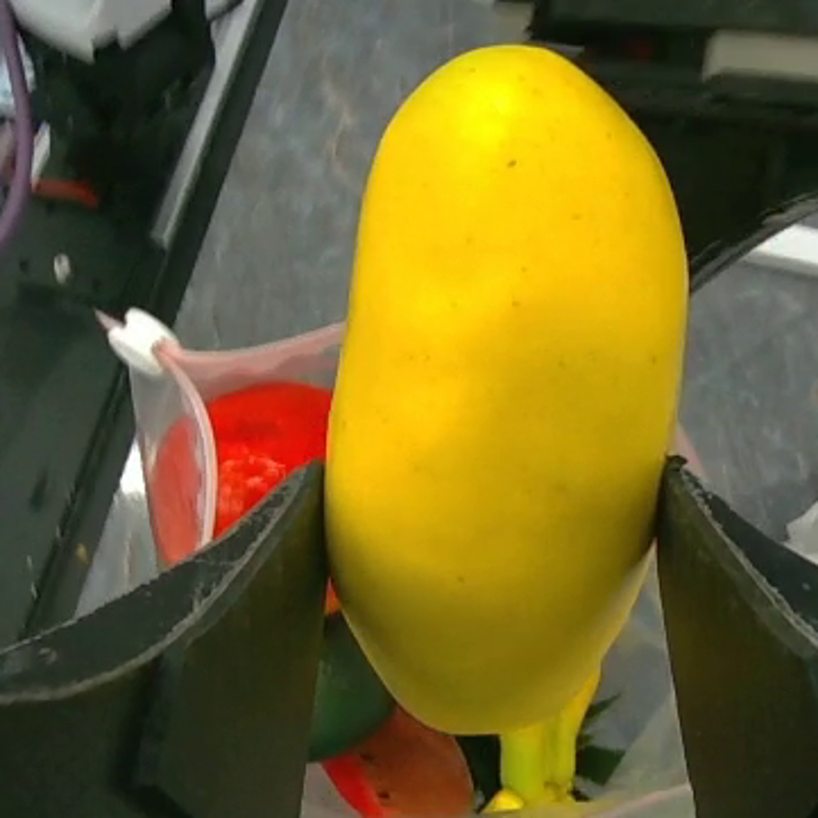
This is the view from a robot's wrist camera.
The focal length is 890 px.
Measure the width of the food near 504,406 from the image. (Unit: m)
approximately 0.049 m
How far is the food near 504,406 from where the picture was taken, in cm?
approximately 11.5 cm
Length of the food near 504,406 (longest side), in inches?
approximately 4.2 in
